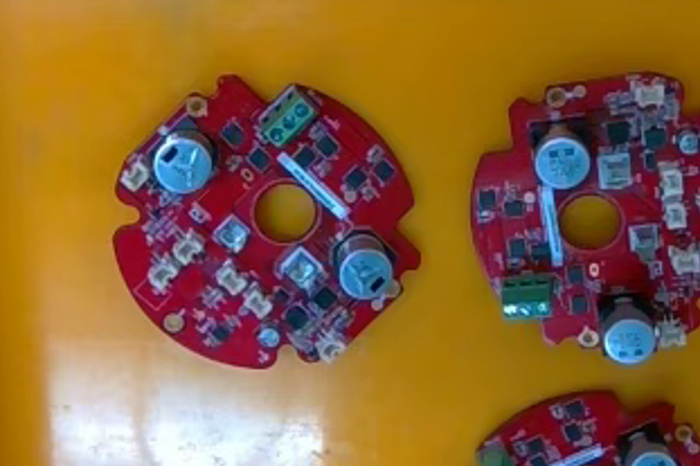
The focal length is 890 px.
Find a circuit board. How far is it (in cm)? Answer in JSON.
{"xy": [196, 251], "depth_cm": 27.3}
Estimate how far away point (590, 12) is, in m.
0.262
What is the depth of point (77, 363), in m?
0.301
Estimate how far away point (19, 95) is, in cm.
26.8
